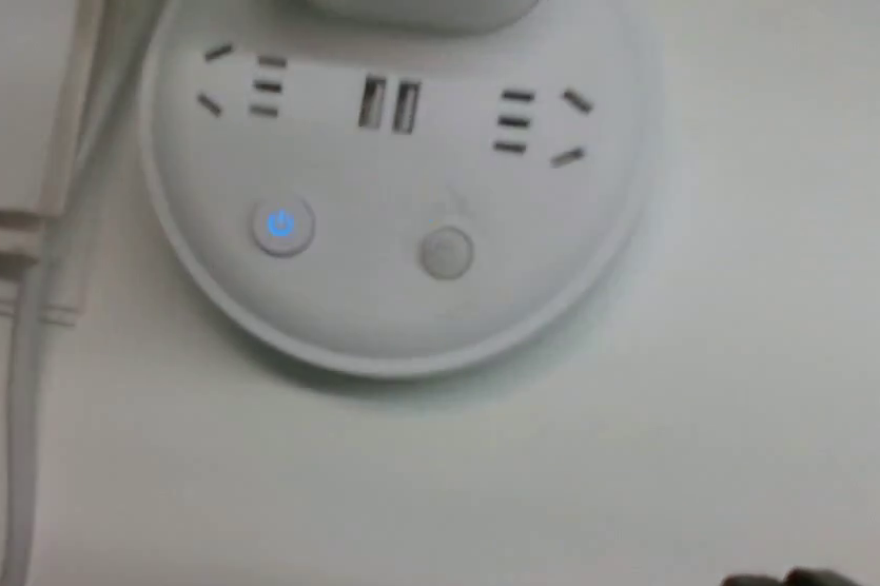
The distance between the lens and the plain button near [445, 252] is 23.6 cm.
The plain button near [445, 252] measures 1.3 cm across.
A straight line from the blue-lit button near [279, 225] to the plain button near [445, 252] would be 4.2 cm long.
